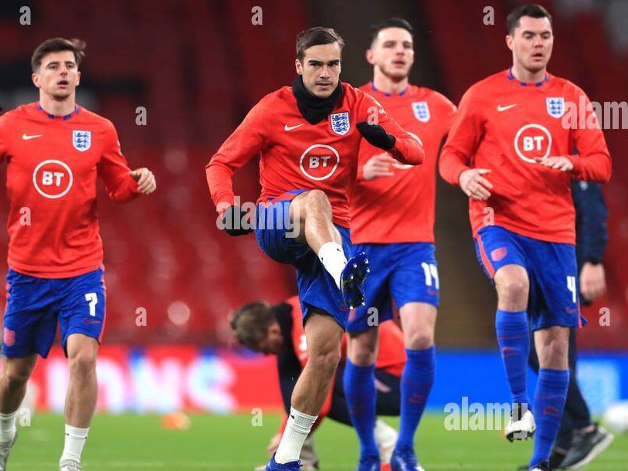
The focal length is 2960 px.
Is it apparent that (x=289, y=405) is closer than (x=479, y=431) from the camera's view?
Yes

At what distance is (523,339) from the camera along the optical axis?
15.9 m

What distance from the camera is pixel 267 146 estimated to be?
49.0 ft

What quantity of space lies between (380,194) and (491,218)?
5.41ft

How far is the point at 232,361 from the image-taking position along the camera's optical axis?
3407 centimetres

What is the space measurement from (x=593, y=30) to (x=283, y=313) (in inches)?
1158

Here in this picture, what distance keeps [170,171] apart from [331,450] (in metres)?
19.9

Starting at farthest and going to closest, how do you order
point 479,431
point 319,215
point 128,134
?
point 128,134 → point 479,431 → point 319,215

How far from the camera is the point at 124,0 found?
4791 cm

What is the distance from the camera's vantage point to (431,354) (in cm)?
1728

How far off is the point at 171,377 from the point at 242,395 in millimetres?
843

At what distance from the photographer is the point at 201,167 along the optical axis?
43264mm

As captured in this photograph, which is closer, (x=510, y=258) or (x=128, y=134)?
(x=510, y=258)

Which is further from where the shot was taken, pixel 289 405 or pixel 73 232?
pixel 289 405

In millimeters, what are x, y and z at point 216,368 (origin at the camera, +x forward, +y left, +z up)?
(34008, 1119, -1533)

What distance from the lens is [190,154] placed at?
143 ft

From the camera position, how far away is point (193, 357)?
3378 centimetres

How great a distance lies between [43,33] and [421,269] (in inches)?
1155

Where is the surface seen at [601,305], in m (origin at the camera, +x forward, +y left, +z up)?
(39.61, -3.84, -0.93)

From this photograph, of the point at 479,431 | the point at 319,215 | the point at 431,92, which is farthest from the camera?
the point at 479,431

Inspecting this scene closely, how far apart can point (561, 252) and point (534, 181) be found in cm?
41

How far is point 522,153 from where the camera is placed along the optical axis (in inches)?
638

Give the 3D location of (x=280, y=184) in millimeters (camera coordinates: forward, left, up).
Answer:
(14884, 171, 255)
